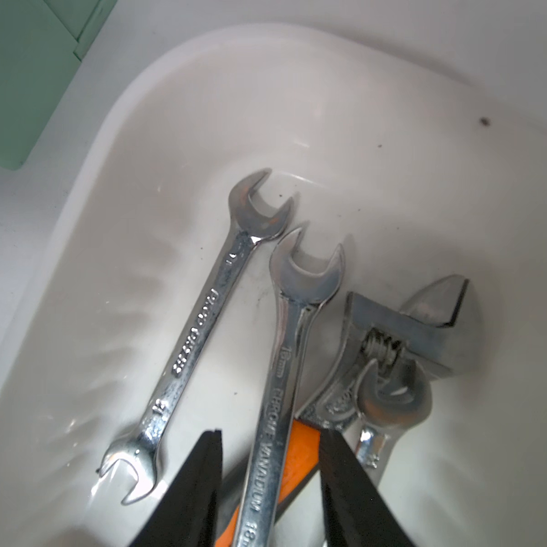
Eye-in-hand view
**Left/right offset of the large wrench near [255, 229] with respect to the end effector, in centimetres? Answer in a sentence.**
It comes to 0.5 cm to the left.

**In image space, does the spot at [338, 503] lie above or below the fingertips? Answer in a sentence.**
The spot at [338, 503] appears below the fingertips in the photo.

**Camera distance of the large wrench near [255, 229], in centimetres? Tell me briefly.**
Roughly 14.3 cm from the viewpoint.

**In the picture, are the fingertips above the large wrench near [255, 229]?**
No.

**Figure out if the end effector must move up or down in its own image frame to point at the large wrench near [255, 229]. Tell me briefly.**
Looks like up.

